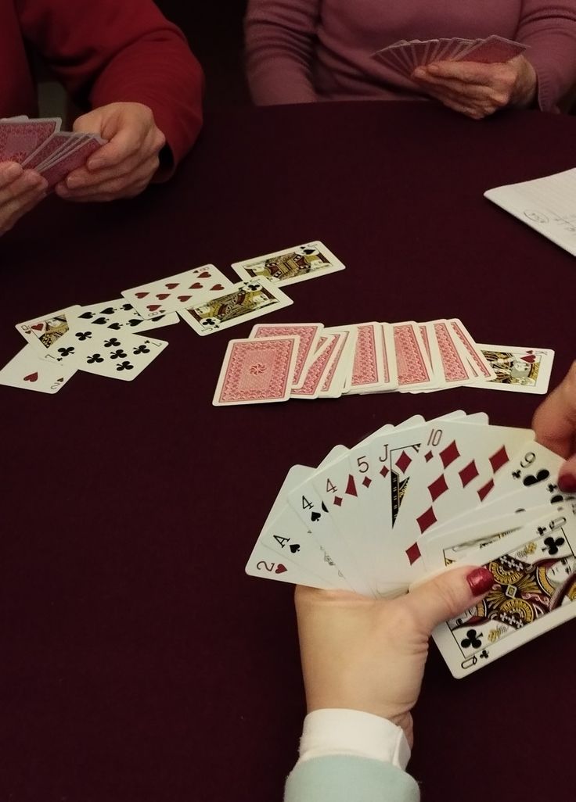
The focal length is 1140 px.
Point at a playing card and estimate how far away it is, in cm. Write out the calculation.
Pixel: (451, 479)
Edge pixels: (399, 570), (494, 426)
Apparent span = sqrt((494 - 399)^2 + (570 - 426)^2) = 173 px
True span: about 9.2 cm
Depth = focal length * true span / apparent span = 1140 * 9.2 / 173 = 60.6 cm
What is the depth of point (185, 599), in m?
0.625
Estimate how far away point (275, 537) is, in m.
0.596
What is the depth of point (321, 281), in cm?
86.7
